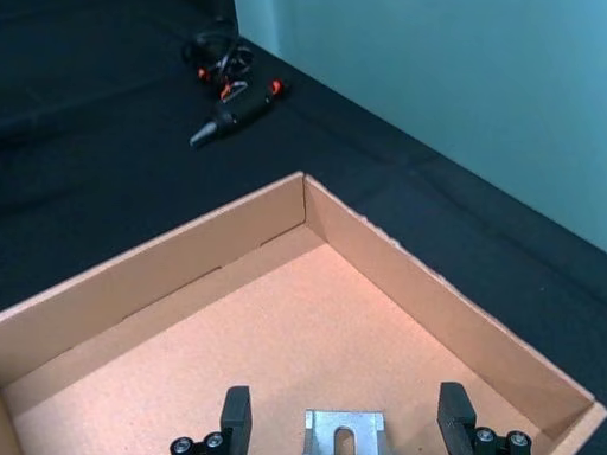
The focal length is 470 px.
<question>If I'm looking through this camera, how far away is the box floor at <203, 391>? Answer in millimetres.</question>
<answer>229</answer>
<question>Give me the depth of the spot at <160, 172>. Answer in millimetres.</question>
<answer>364</answer>
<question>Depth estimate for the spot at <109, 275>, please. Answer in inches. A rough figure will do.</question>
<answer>9</answer>
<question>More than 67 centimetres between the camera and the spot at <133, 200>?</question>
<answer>No</answer>
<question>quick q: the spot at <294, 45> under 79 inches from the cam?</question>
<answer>Yes</answer>
